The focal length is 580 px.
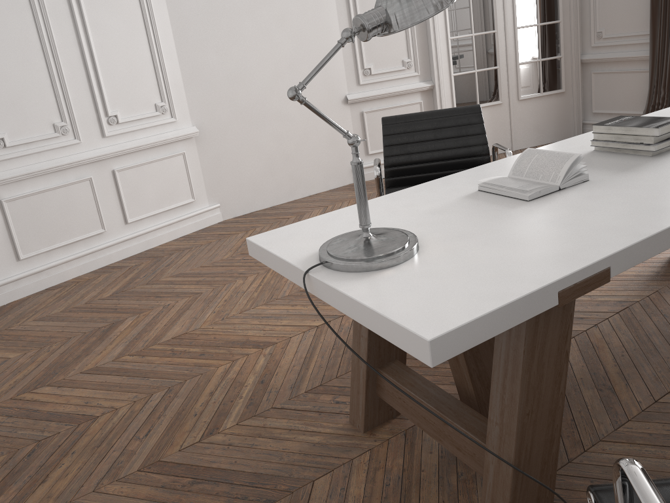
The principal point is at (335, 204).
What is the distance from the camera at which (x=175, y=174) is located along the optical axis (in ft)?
14.7

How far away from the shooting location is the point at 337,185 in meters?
5.36

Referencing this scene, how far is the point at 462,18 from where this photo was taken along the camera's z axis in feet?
17.5

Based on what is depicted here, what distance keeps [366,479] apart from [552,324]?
0.81 meters

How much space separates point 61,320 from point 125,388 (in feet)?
3.45

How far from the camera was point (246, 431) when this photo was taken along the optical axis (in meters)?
2.10

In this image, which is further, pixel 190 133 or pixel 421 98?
pixel 421 98

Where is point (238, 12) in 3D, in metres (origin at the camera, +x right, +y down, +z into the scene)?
(-0.77, -1.54, 4.62)

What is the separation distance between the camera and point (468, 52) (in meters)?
5.42

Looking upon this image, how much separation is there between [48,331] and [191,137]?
1.91m

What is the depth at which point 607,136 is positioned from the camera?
2.20 meters

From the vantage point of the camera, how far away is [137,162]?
4.27 meters

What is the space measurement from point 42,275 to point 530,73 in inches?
181

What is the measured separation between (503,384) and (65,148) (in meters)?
3.43

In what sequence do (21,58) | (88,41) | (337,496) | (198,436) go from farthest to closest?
(88,41) > (21,58) > (198,436) > (337,496)

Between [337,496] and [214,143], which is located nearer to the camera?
[337,496]

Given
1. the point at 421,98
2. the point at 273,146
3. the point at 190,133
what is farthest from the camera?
the point at 421,98

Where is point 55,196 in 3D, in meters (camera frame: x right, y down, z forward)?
(-1.87, -0.05, 3.87)

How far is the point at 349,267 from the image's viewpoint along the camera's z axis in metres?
1.44

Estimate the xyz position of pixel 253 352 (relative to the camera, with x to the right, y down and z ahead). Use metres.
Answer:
(-0.37, 0.68, 2.65)

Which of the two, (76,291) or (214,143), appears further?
(214,143)

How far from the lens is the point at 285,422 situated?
212 cm

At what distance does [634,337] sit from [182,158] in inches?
133
